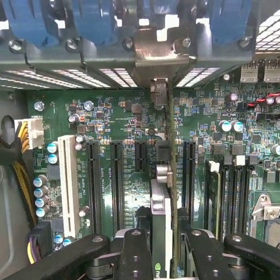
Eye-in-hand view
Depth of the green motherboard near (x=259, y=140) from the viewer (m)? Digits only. 0.190
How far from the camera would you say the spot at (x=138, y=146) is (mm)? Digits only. 188
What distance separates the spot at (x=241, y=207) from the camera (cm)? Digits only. 19.5
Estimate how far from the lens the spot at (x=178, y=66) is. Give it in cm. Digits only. 9.1
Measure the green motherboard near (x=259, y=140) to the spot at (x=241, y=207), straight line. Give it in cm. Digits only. 6.0
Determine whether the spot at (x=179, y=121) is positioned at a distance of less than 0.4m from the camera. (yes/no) yes
